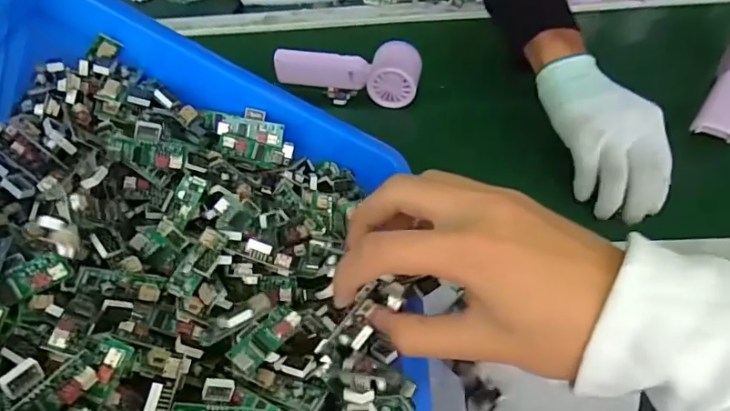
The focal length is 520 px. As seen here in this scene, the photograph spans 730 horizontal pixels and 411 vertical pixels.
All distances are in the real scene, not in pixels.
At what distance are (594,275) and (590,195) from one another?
10.66 inches

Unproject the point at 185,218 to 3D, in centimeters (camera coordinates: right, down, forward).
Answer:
(-9.9, 0.7, 29.0)

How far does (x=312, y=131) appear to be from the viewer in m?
0.36

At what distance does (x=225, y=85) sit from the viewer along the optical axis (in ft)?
1.10

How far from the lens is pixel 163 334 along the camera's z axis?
9.99 inches

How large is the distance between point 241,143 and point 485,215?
168 millimetres

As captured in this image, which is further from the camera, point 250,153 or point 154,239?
point 250,153

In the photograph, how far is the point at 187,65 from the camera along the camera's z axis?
0.33 metres

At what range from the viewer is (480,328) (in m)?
0.23

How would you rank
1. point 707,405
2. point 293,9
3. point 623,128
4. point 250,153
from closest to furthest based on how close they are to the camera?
point 707,405 < point 250,153 < point 623,128 < point 293,9

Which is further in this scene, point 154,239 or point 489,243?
point 154,239

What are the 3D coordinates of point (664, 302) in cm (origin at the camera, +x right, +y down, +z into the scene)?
(11.5, 3.7, 20.0)

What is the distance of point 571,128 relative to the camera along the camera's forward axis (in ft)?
1.51

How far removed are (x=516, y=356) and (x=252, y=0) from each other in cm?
69.1

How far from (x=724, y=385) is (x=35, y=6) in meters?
0.37

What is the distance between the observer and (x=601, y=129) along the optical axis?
444 millimetres

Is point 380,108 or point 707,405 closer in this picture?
point 707,405

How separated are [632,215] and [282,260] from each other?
32.4 cm

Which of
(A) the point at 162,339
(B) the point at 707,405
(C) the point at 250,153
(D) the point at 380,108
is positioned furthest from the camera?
(D) the point at 380,108

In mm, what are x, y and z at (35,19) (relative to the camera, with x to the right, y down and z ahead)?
(-185, -105, 295)

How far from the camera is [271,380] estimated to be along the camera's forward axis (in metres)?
0.25

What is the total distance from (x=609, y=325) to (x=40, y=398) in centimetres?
21.5

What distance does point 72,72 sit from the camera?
291mm
